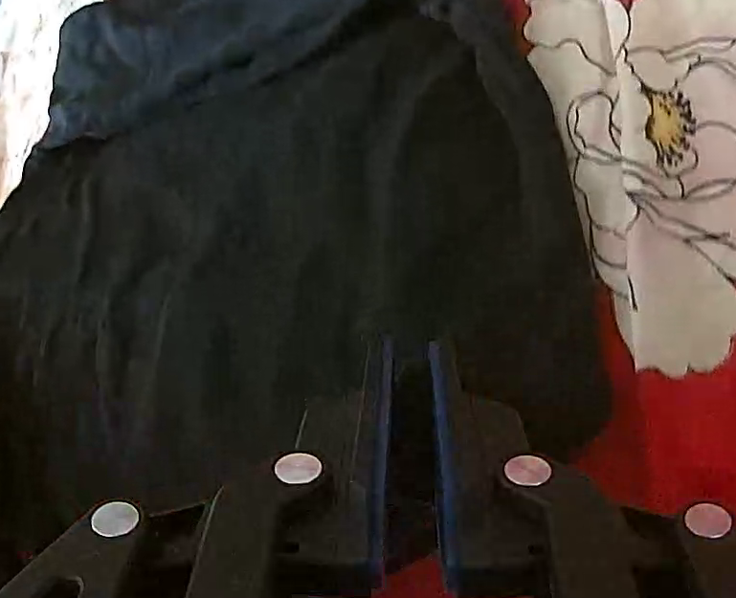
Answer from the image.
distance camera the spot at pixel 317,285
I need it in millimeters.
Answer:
219 mm
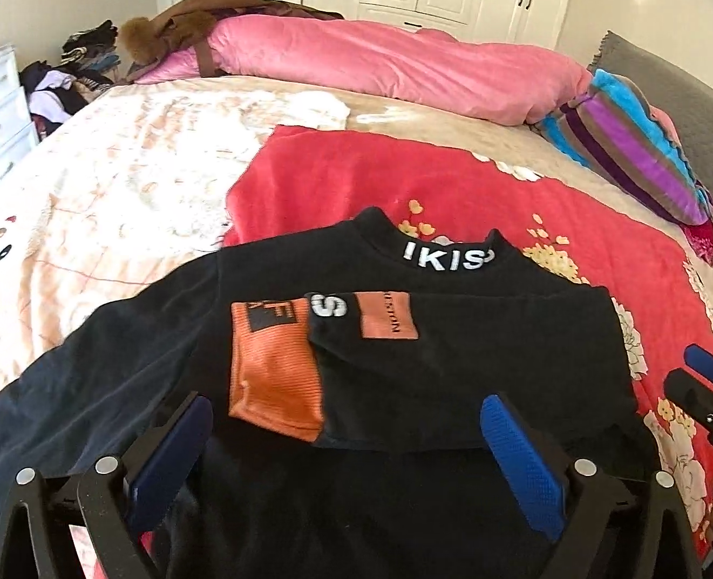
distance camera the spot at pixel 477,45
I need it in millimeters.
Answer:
642 mm
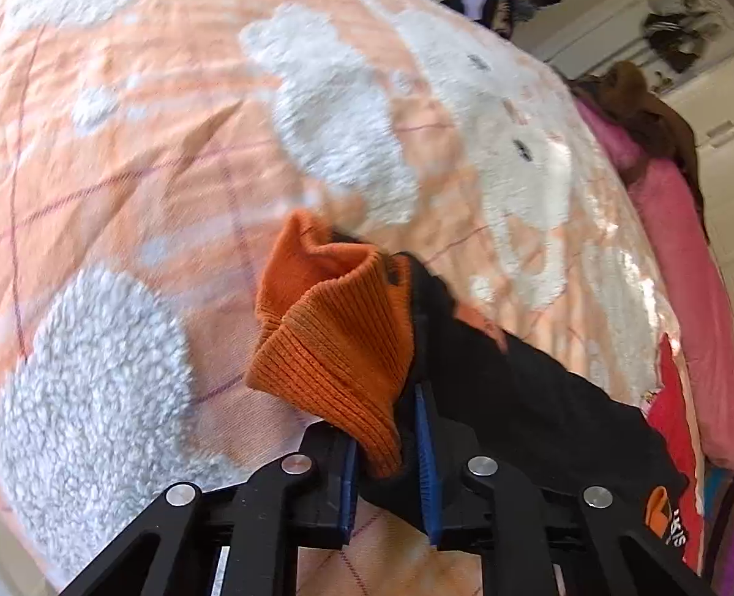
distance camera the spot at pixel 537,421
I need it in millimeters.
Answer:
183 mm
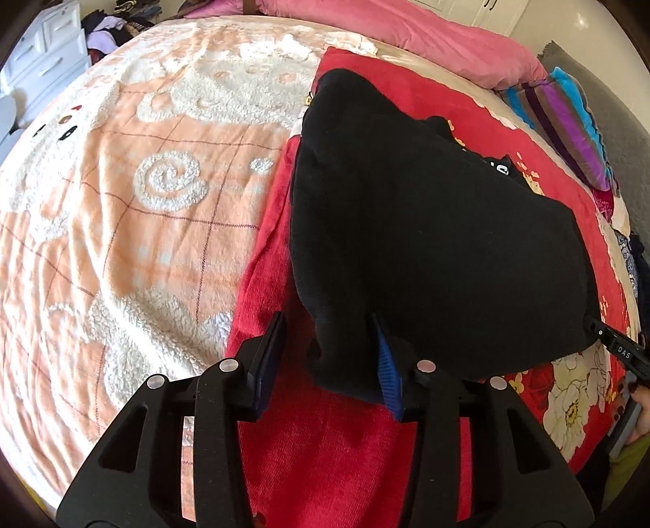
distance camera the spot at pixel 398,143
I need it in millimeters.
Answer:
156 mm
